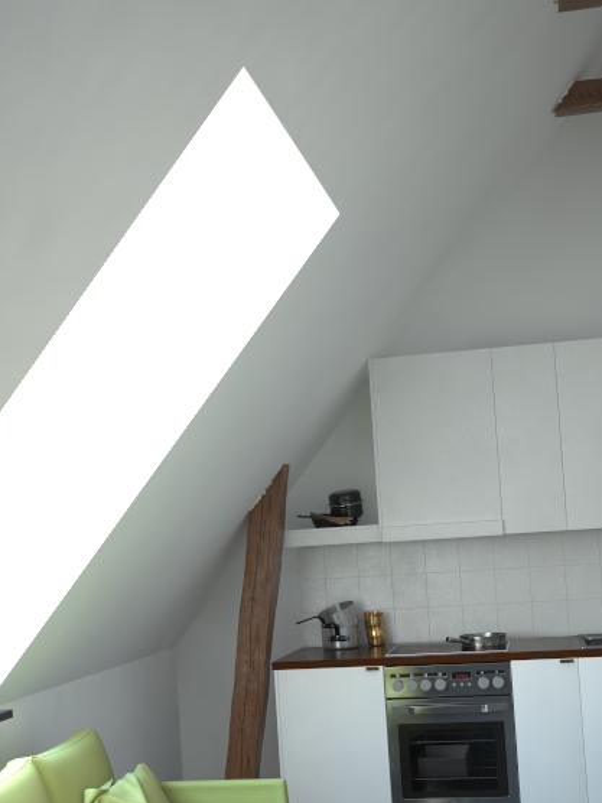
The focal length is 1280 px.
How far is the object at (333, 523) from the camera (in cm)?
657.4
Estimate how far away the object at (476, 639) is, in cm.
630.4
